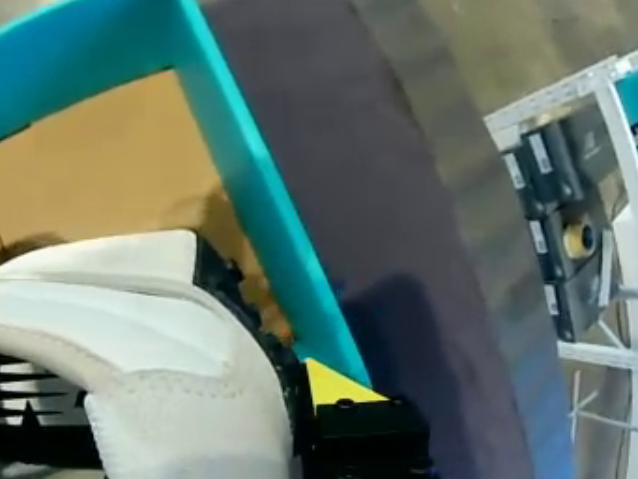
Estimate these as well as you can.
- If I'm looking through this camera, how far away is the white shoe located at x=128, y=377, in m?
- Roughly 0.064 m.
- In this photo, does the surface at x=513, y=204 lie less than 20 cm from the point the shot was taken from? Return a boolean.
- False
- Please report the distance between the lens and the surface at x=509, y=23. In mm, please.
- It's about 1571 mm away.
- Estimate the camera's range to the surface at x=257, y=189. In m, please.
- That's 0.231 m.
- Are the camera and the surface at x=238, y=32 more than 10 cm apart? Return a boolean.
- True
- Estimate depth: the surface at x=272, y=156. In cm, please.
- Its depth is about 35.0 cm.
